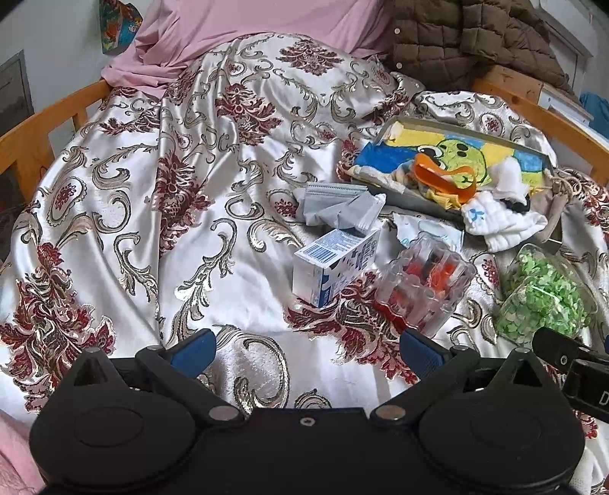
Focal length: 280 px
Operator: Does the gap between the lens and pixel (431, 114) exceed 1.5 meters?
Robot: no
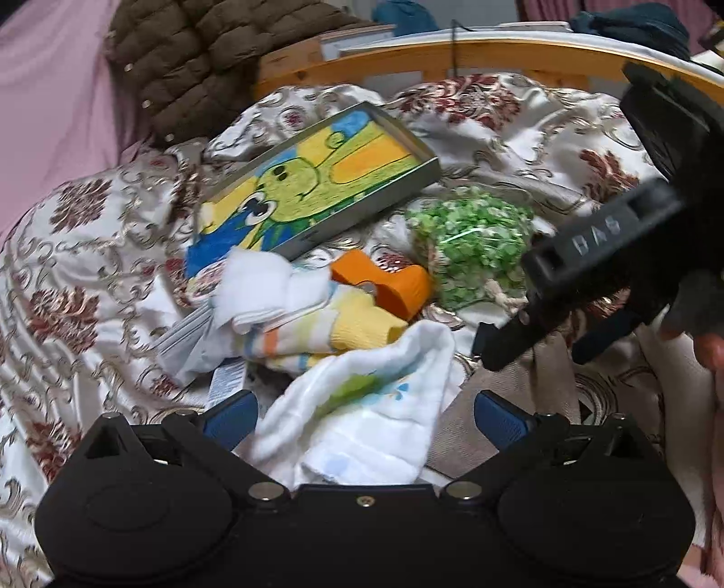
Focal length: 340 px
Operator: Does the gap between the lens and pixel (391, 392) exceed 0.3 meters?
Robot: no
